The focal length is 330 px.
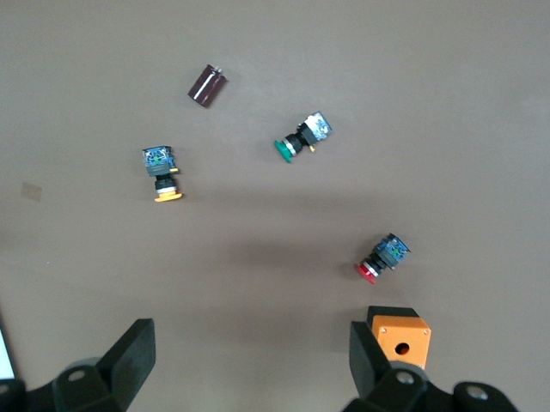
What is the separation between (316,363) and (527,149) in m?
0.476

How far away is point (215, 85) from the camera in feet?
1.499

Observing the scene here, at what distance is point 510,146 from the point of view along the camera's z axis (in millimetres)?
493

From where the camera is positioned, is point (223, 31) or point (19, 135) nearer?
point (223, 31)

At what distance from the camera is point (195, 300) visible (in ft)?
1.794

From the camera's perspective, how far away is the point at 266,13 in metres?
0.456

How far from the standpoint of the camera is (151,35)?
462mm

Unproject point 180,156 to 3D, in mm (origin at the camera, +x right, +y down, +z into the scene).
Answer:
(-146, -76, 498)

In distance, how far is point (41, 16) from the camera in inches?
18.02

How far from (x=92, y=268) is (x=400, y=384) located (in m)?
0.552

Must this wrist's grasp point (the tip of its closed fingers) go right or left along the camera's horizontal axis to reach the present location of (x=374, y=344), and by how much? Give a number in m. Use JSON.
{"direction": "right", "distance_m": 0.048}

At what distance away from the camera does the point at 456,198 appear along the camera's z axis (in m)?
0.510

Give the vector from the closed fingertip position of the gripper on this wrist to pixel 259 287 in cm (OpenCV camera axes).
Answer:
(-1.9, 7.0, 37.8)

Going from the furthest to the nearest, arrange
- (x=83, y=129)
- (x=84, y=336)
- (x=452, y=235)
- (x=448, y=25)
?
(x=84, y=336) → (x=452, y=235) → (x=83, y=129) → (x=448, y=25)

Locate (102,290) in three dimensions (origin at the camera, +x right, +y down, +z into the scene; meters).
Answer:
(-0.287, 0.137, 0.543)

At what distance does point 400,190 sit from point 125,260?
1.472ft

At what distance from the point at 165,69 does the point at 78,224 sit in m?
0.275

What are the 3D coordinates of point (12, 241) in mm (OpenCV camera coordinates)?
(-423, 55, 526)

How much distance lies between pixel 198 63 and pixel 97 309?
16.86 inches

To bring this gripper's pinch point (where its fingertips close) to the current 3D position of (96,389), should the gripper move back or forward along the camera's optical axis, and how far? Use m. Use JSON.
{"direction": "back", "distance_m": 0.063}

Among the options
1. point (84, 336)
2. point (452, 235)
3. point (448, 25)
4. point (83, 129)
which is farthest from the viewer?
point (84, 336)

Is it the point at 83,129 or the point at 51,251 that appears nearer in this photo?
the point at 83,129

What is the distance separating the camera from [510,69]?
47.0cm

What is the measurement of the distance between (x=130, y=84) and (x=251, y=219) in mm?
264

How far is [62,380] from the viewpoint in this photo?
10.3cm

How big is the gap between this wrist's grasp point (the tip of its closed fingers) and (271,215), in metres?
0.355
